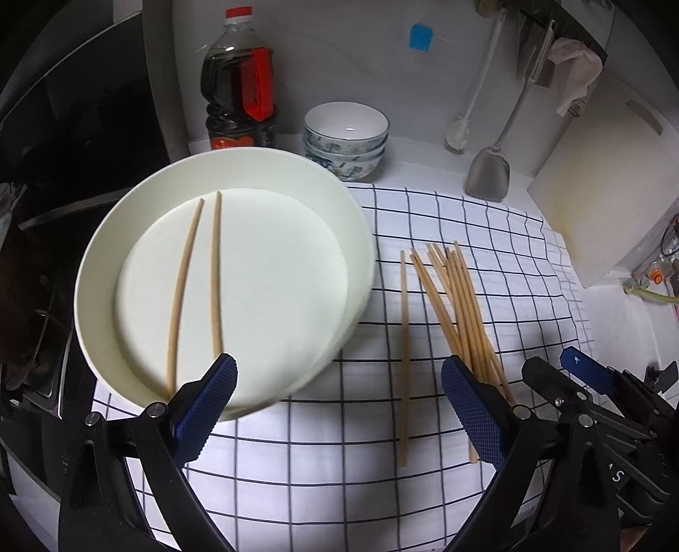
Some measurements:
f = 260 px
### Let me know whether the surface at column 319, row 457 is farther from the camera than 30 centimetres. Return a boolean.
false

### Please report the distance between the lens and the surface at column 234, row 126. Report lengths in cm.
Its depth is about 26.2 centimetres.

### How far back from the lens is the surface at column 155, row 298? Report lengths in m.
0.218 metres from the camera.

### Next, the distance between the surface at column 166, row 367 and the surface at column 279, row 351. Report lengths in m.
0.107 metres

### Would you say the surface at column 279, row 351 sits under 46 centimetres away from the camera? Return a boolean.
true

